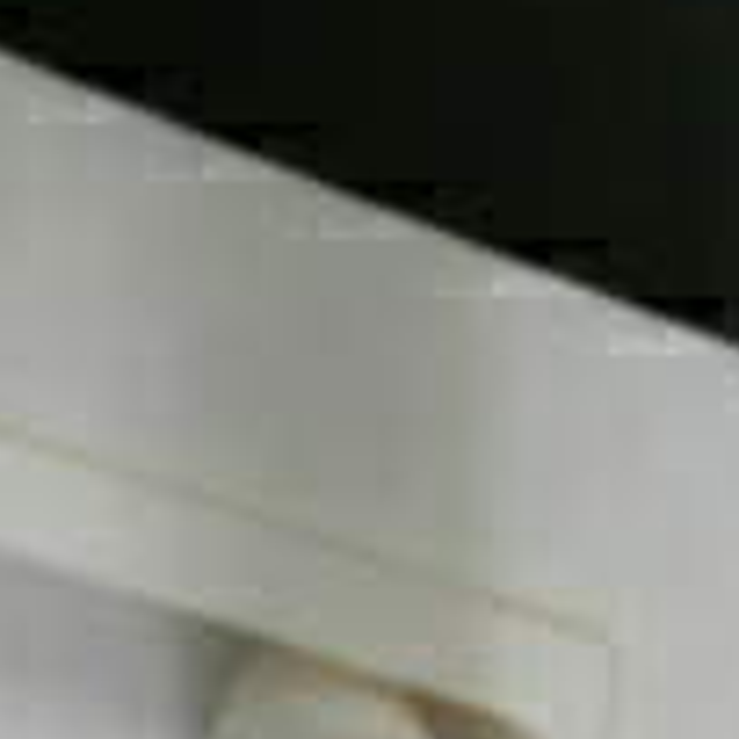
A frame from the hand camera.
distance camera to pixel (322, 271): 4.7 inches
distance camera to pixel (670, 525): 5.0 inches
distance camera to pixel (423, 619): 4.8 inches
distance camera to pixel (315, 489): 4.7 inches
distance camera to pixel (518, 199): 5.9 inches
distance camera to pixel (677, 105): 6.1 inches
